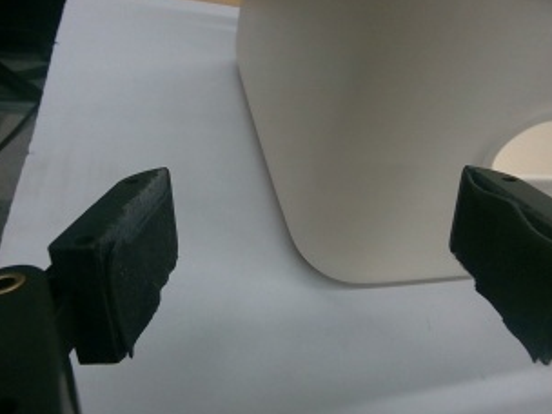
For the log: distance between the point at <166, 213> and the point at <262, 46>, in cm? ~17.3cm
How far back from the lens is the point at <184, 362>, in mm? ~156mm
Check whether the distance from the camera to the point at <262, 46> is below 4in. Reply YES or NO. NO
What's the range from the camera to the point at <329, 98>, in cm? ~14.7cm
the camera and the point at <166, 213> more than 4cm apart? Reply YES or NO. YES
